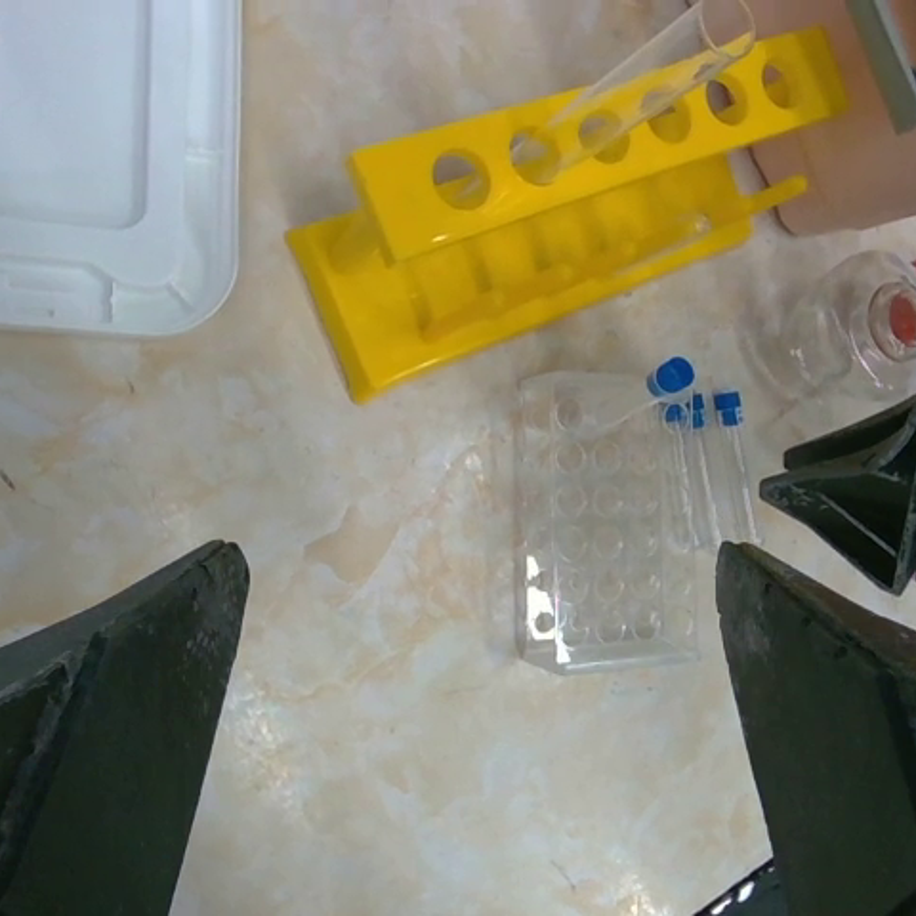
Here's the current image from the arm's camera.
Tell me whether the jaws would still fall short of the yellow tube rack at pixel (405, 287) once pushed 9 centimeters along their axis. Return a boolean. True
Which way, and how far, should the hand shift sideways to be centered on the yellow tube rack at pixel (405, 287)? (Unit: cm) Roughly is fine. Best guess: 3 centimeters to the left.
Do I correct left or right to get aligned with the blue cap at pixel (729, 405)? That's right.
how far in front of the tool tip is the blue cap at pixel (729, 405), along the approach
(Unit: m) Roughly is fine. Estimated 0.21 meters.
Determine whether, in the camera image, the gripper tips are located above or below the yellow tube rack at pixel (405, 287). The gripper tips appear below the yellow tube rack at pixel (405, 287) in the camera image.
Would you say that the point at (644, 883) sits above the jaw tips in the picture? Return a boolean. False.
